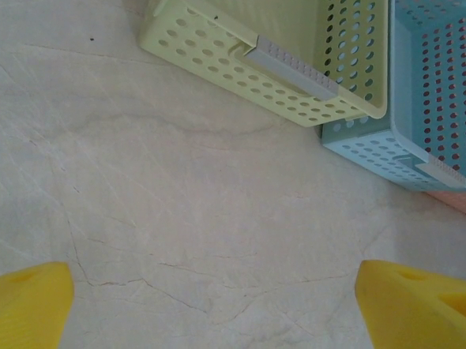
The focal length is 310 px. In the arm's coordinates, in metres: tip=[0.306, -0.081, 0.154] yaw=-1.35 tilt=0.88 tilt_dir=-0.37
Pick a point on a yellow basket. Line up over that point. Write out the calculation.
Yellow basket: pixel (293, 40)
Where the gripper would land: (98, 256)
Error right in the picture ≈ 0.186 m
Error up in the picture ≈ 0.218 m
Picture right, in the arm's axes = (cos(yaw), sin(yaw)) = (cos(-1.35), sin(-1.35)) = (0.219, -0.976)
Picture up, in the arm's axes = (-sin(yaw), cos(yaw)) = (0.976, 0.219)
Move = error right × picture right + error up × picture up = 0.186 × (0.219, -0.976) + 0.218 × (0.976, 0.219) = (0.254, -0.134) m
Goal = tip + move = (0.306, -0.081) + (0.254, -0.134) = (0.560, -0.215) m
Length of the move = √(0.254² + (-0.134)²) = 0.287 m
Already lined up (within 0.02 m)? 0.287 ≥ 0.02, so no
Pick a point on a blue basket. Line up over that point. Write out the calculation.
Blue basket: pixel (416, 147)
Where the gripper would land: (98, 256)
Error right in the picture ≈ 0.248 m
Error up in the picture ≈ 0.088 m
Picture right, in the arm's axes = (cos(yaw), sin(yaw)) = (cos(-1.35), sin(-1.35)) = (0.219, -0.976)
Picture up, in the arm's axes = (-sin(yaw), cos(yaw)) = (0.976, 0.219)
Move = error right × picture right + error up × picture up = 0.248 × (0.219, -0.976) + 0.088 × (0.976, 0.219) = (0.140, -0.223) m
Goal = tip + move = (0.306, -0.081) + (0.140, -0.223) = (0.446, -0.304) m
Length of the move = √(0.140² + (-0.223)²) = 0.263 m
Already lined up (within 0.02 m)? 0.263 ≥ 0.02, so no
